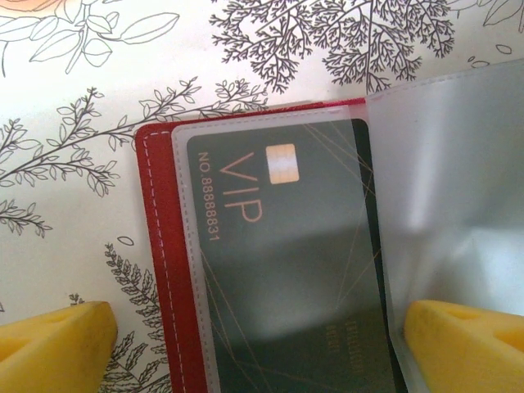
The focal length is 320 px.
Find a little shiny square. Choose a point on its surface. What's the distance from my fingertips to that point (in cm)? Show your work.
Where the fingertips would meet: pixel (270, 313), depth ≈ 9.4 cm
Little shiny square: pixel (282, 163), depth ≈ 9.2 cm
Forward = object depth - fingertip depth = 9.2 - 9.4 = -0.2 cm
Right of the fingertips ≈ 0.3 cm
Down from the fingertips ≈ -4.4 cm
Total distance = √(forward² + right² + down²) = √((-0.2)² + 0.3² + (-4.4)²) = 4.4 cm
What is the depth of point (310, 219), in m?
0.09
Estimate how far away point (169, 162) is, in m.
0.09
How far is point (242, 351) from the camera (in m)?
0.09
